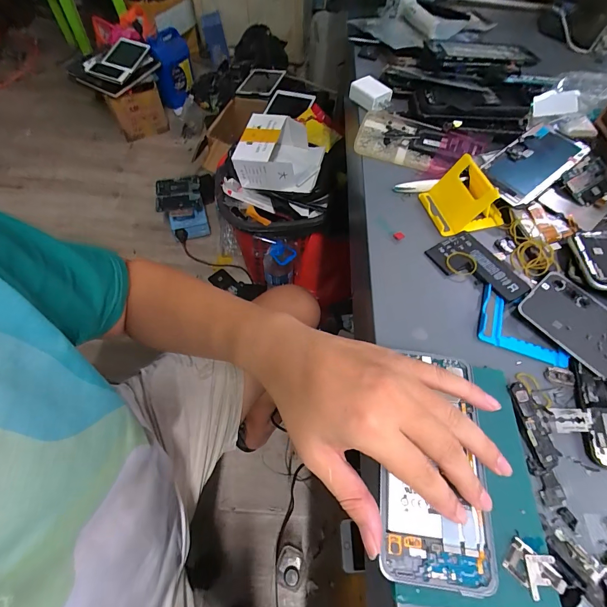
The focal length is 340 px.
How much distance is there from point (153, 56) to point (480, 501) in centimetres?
191.5

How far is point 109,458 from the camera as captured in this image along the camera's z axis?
0.924 ft

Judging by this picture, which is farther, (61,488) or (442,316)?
(442,316)

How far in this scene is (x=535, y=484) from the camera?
0.879 ft

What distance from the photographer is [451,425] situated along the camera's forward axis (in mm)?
226

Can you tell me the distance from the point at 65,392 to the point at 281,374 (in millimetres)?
160

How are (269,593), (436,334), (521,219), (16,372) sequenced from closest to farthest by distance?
1. (16,372)
2. (436,334)
3. (521,219)
4. (269,593)

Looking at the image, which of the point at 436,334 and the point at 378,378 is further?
the point at 436,334

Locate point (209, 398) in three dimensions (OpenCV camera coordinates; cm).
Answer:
(-14.2, 14.4, 51.3)

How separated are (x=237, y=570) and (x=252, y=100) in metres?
1.53

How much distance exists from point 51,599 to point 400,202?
466 mm

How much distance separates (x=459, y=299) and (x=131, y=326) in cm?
35.2

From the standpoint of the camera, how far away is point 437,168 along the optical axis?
43.5 cm

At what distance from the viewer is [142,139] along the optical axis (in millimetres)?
1574

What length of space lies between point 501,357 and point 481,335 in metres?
0.03

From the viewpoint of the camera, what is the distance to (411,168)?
17.41 inches

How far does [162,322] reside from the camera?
1.119 feet

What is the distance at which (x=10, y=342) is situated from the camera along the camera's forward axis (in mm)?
218

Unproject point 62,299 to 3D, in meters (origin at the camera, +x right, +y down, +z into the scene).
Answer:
(-0.200, -0.003, 0.281)

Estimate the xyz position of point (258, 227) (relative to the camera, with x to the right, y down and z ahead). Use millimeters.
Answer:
(-113, -192, 860)

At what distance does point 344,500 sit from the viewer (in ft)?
0.74

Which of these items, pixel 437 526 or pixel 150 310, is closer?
pixel 437 526

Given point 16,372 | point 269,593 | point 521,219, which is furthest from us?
point 269,593
